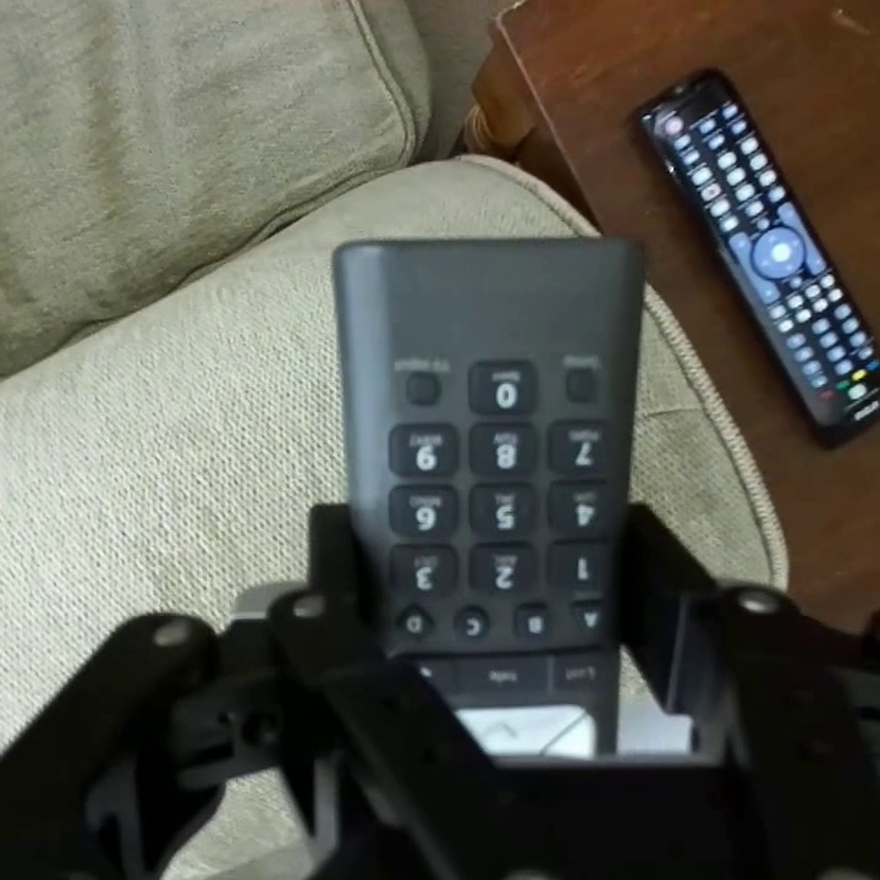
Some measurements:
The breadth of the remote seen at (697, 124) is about 4.5 cm.
